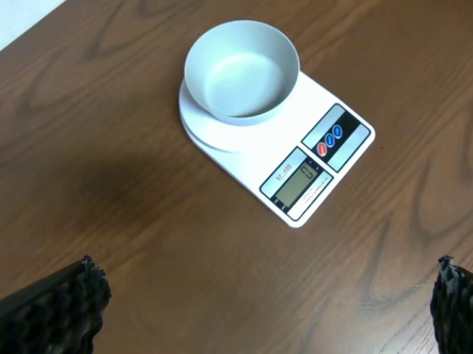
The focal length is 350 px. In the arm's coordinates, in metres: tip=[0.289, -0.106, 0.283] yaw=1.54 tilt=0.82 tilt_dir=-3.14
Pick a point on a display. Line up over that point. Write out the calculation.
Display: pixel (305, 174)
Where the gripper would land: (277, 291)
Error right in the image ≈ 0.030 m
Error up in the image ≈ 0.124 m
Image right, in the arm's axes = (cos(yaw), sin(yaw)) = (cos(1.54), sin(1.54)) = (0.031, 1.000)
Image up, in the arm's axes = (-sin(yaw), cos(yaw)) = (-1.000, 0.031)
Move = error right × image right + error up × image up = 0.030 × (0.031, 1.000) + 0.124 × (-1.000, 0.031) = (-0.123, 0.034) m
New position = tip + move = (0.289, -0.106) + (-0.123, 0.034) = (0.166, -0.072) m
Distance to move = √((-0.123)² + 0.034²) = 0.128 m
Lined up before the move (within 0.02 m)? 0.128 ≥ 0.02, so no
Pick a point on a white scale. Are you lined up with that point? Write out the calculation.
White scale: pixel (288, 156)
Where the gripper would land: (277, 291)
Error right in the image ≈ 0.012 m
Error up in the image ≈ 0.144 m
Image right, in the arm's axes = (cos(yaw), sin(yaw)) = (cos(1.54), sin(1.54)) = (0.031, 1.000)
Image up, in the arm's axes = (-sin(yaw), cos(yaw)) = (-1.000, 0.031)
Move = error right × image right + error up × image up = 0.012 × (0.031, 1.000) + 0.144 × (-1.000, 0.031) = (-0.144, 0.016) m
New position = tip + move = (0.289, -0.106) + (-0.144, 0.016) = (0.145, -0.090) m
Distance to move = √((-0.144)² + 0.016²) = 0.145 m
Lined up (within 0.02 m)? 0.145 ≥ 0.02, so no
